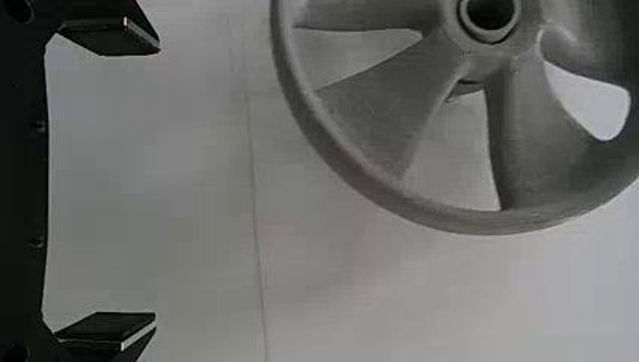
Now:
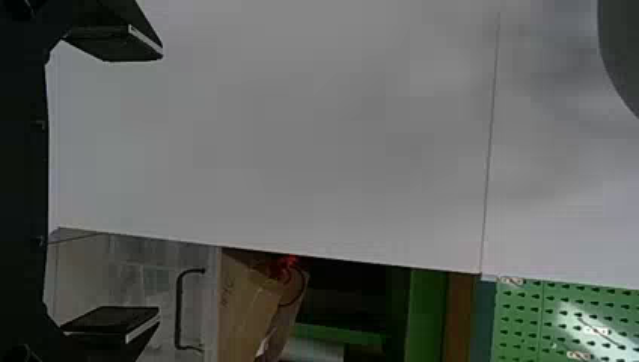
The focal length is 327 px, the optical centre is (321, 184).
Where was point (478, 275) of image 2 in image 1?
out of view
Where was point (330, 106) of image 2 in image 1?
[61, 215]
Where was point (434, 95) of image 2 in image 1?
[183, 182]
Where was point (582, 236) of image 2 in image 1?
[388, 335]
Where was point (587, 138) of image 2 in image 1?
[368, 206]
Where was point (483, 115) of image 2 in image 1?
[242, 197]
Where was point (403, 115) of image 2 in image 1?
[148, 213]
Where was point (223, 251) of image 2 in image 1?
out of view
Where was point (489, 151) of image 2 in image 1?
[257, 242]
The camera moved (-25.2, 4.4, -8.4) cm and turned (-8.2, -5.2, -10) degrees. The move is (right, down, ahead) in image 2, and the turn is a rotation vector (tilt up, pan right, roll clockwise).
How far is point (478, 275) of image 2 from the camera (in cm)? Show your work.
Match in image 1: out of view, so can't triangulate
Estimated depth ~ 42.2 cm
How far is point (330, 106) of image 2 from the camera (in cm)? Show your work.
Match in image 1: (61, 215)
Lens distortion: small
Corrected for the turn = (61, 215) rotated by (8.2, 5.2, 10) degrees = (107, 127)
Parallax in x = 107 - 330 = -223 px
Pixels from centre = 107 - 321 = -214 px
Depth = (focal length * move right - pixels from centre * move ahead) / parallax = (327 * (-25.2) - (-214) * (-8.4)) / (-223) = (-8240.4 - 1797.6) / (-223) = -10038 / (-223) = 45.0 cm
